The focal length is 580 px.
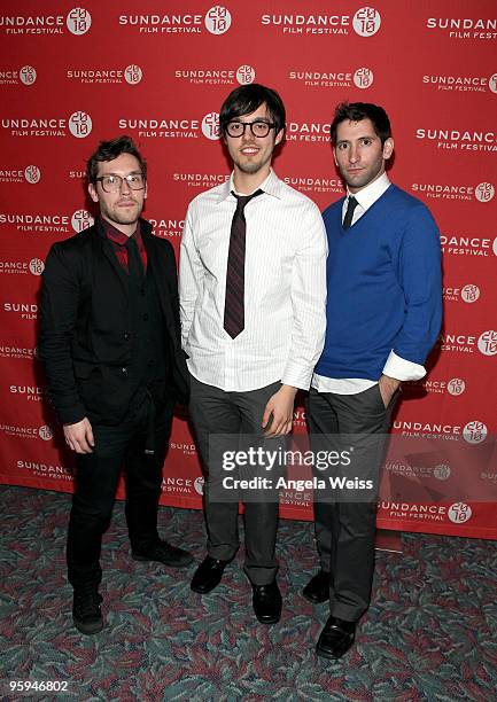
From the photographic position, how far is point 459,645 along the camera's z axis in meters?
2.31

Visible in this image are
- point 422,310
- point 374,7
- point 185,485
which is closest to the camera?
point 422,310

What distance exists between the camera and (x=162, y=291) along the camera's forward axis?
2240mm

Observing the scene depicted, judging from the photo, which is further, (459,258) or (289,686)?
(459,258)

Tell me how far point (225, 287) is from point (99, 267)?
47 cm

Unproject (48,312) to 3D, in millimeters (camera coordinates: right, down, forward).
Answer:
(-702, -135, 2033)

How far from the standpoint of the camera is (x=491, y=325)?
111 inches

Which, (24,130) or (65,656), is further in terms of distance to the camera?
(24,130)

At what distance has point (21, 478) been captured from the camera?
11.3ft

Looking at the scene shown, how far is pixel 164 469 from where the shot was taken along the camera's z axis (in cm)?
332

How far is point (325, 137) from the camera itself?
271 centimetres

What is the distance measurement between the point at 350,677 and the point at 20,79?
306 centimetres

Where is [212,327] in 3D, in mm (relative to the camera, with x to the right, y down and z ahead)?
(-138, -91, 2250)

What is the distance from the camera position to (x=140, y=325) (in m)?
2.18

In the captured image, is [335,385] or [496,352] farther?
[496,352]

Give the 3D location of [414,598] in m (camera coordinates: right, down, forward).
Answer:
(0.74, 1.10, 2.58)

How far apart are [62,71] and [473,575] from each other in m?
3.14

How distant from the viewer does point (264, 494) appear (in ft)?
7.62

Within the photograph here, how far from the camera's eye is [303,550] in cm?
295

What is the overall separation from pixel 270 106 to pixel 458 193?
1086 mm

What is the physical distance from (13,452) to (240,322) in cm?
197

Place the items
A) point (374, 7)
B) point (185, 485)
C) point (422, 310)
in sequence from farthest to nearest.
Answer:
point (185, 485), point (374, 7), point (422, 310)

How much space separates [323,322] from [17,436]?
2.16 meters
